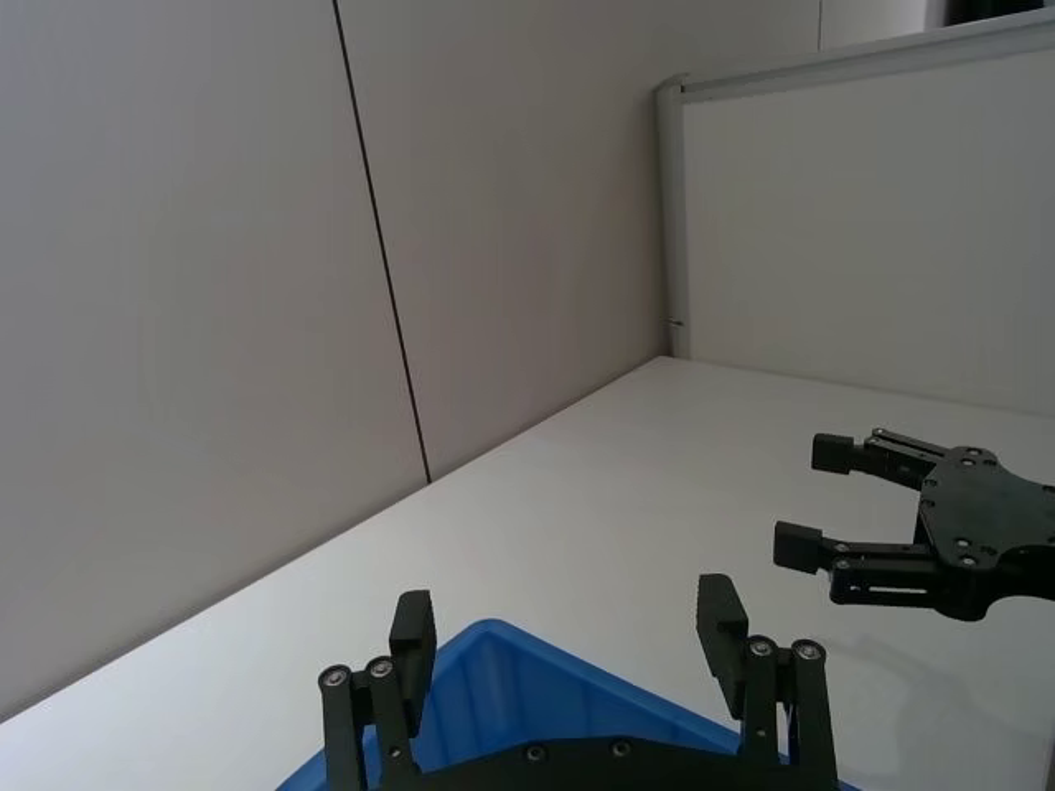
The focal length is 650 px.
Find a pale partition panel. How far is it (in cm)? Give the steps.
Location: (874, 216)
Opposite edges: (858, 50), (858, 384)
Span in the image = 384 - 50 = 334 px
Real span ≈ 34.9 cm
Depth = focal length · real span / span in the image = 650 · 34.9 / 334 = 67.9 cm
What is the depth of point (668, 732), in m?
0.28
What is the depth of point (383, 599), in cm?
48.8
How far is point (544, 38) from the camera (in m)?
0.65
